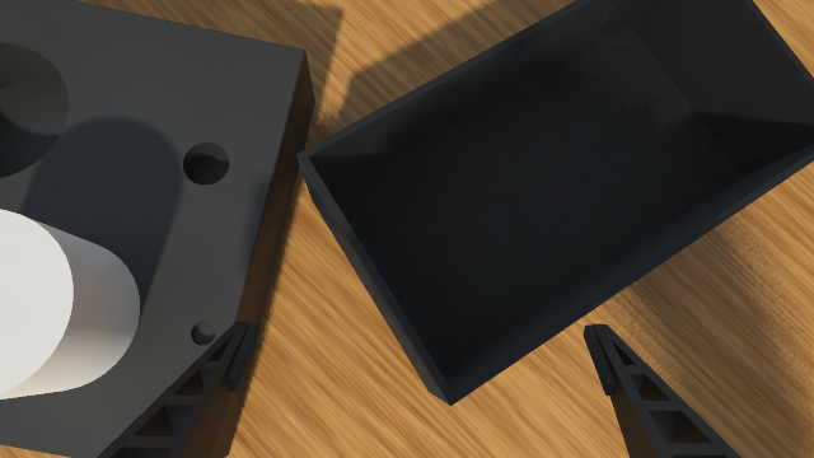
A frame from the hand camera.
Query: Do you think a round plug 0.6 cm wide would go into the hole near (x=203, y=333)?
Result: yep
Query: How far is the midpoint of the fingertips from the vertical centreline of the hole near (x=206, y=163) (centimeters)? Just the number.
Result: 9.8
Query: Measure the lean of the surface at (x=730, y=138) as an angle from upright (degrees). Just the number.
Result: 0
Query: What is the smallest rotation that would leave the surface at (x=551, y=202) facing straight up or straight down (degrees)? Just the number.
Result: 0
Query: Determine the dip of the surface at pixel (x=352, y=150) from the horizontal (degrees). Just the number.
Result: 90
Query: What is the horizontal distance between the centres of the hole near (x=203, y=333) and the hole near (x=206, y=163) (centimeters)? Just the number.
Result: 6.2
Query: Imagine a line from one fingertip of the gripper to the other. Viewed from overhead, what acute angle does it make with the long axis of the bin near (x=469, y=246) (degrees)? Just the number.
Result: 33
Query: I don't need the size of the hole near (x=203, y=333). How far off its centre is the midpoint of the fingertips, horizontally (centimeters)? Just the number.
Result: 7.2
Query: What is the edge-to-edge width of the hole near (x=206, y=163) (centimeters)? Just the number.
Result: 1.7
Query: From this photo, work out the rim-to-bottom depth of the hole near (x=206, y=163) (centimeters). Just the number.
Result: 1.5
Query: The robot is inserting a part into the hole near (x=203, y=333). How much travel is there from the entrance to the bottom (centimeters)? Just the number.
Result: 0.4
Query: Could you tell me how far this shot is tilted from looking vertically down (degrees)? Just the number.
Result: 13
